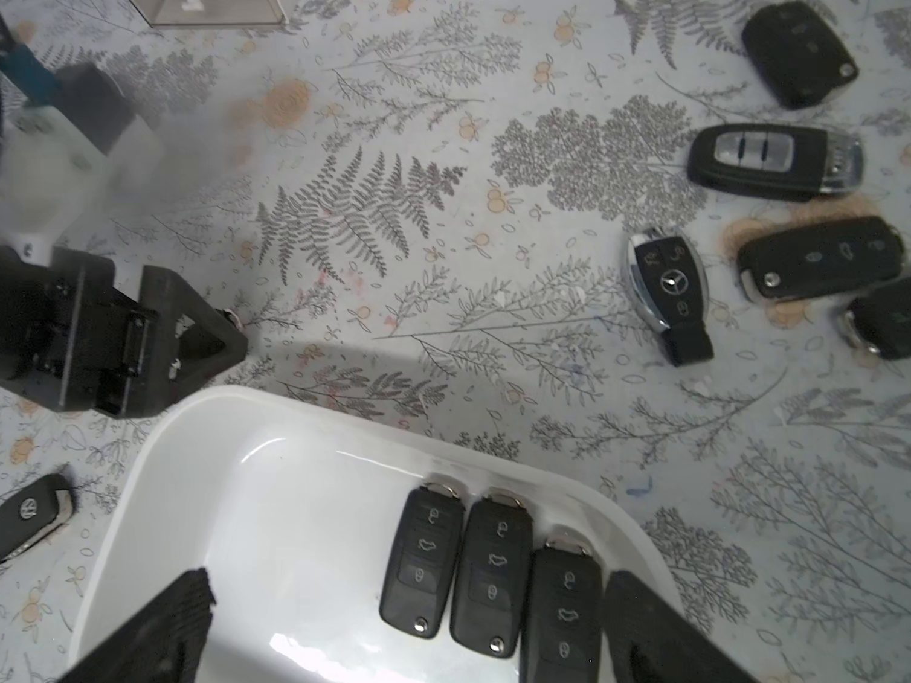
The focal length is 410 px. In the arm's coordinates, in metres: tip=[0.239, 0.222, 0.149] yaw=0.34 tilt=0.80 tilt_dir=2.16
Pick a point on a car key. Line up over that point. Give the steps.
Car key: at (498, 537)
Where the gripper would land: (464, 544)
Gap right in the image: about 0.017 m
Gap up in the image: about 0.003 m
Image right, in the arm's axes = (cos(yaw), sin(yaw)) = (cos(0.34), sin(0.34)) = (0.943, 0.333)
Image up, in the arm's axes = (-sin(yaw), cos(yaw)) = (-0.333, 0.943)
Move = gap right * image right + gap up * image up = 0.017 * (0.943, 0.333) + 0.003 * (-0.333, 0.943) = (0.015, 0.008) m
Goal = tip + move = (0.239, 0.222) + (0.015, 0.008) = (0.254, 0.230) m
Length of the move = sqrt(0.015^2 + 0.008^2) = 0.017 m
Lined up already (within 0.02 m)? 0.017 < 0.02, so yes
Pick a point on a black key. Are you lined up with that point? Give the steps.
Black key: at (832, 258)
Where the gripper would land: (464, 544)
Gap right in the image: about 0.185 m
Gap up in the image: about 0.128 m
Image right, in the arm's axes = (cos(yaw), sin(yaw)) = (cos(0.34), sin(0.34)) = (0.943, 0.333)
Image up, in the arm's axes = (-sin(yaw), cos(yaw)) = (-0.333, 0.943)
Move = gap right * image right + gap up * image up = 0.185 * (0.943, 0.333) + 0.128 * (-0.333, 0.943) = (0.132, 0.182) m
Goal = tip + move = (0.239, 0.222) + (0.132, 0.182) = (0.371, 0.404) m
Length of the move = sqrt(0.132^2 + 0.182^2) = 0.225 m
Lined up (within 0.02 m)? 0.225 >= 0.02, so no
